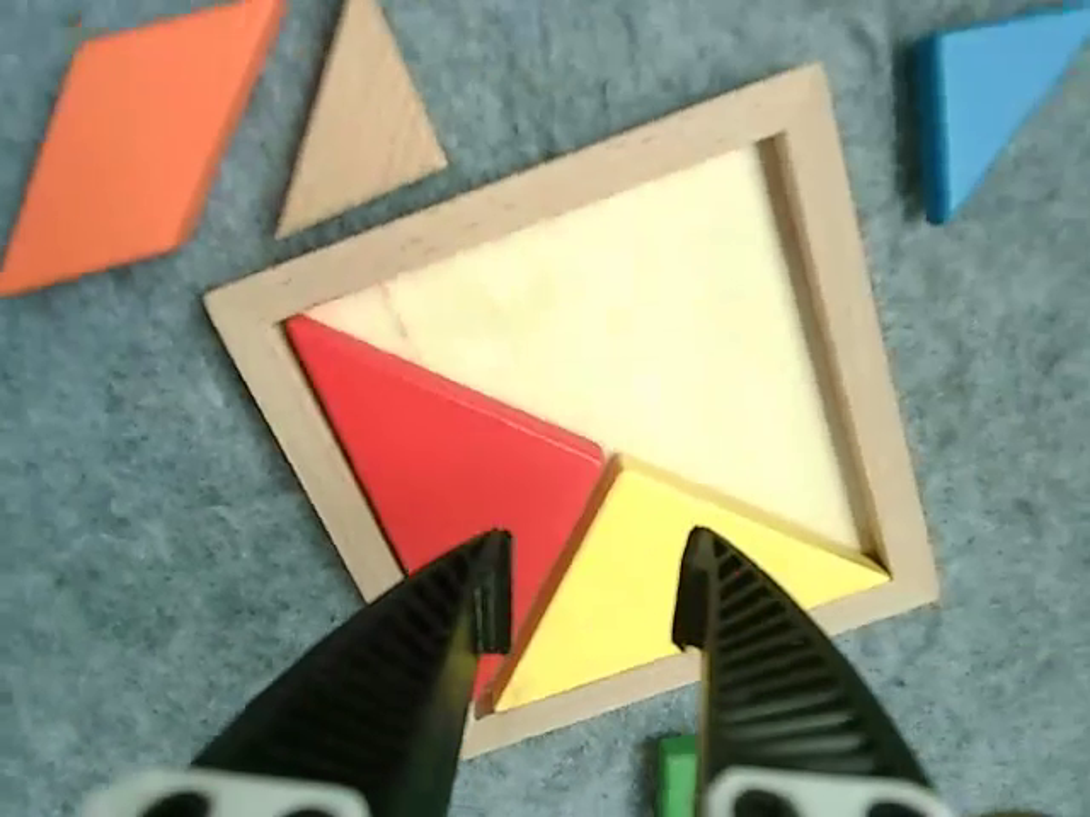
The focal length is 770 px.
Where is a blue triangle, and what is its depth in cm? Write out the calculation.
Location: (997, 87)
Edge pixels: (916, 41), (1022, 121)
Size in the image = √((1022 − 916)² + (121 − 41)²) = 133 px
True size ≈ 2.5 cm
Depth = focal length × true size ÷ size in the image = 770 × 2.5 ÷ 133 = 14.5 cm
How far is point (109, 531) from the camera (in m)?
0.168
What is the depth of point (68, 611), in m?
0.174
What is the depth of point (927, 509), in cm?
17.8
